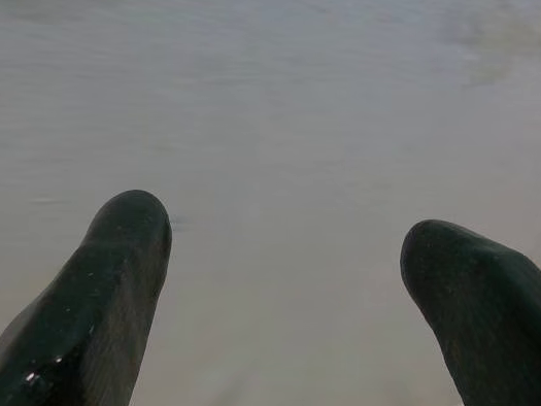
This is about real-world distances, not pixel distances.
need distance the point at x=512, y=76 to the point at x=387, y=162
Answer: Estimated: 0.116 metres.
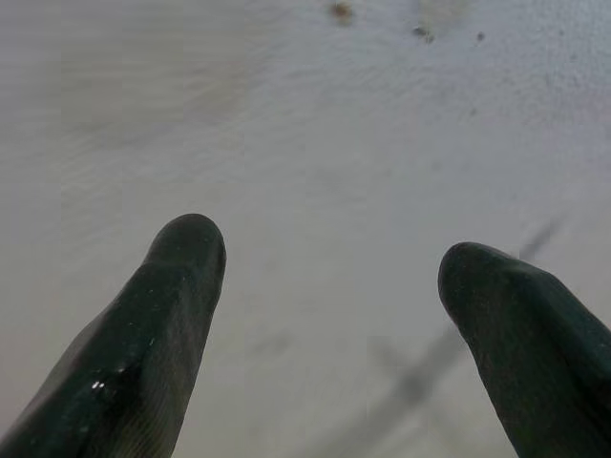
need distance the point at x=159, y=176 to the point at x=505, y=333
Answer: Estimated: 0.145 metres.
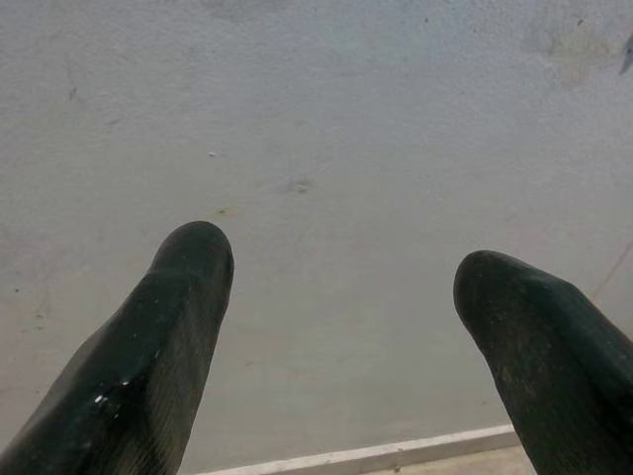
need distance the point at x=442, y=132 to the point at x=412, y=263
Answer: Estimated: 0.160 metres.
